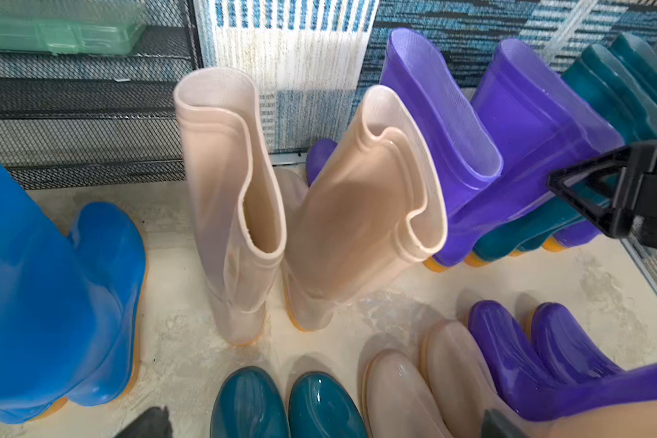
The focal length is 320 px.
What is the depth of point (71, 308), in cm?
24.4
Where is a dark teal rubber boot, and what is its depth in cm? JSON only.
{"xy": [248, 429], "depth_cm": 31.6}
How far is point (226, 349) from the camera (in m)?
0.403
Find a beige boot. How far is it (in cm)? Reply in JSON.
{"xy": [232, 165], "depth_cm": 23.5}
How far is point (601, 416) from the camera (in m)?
0.234
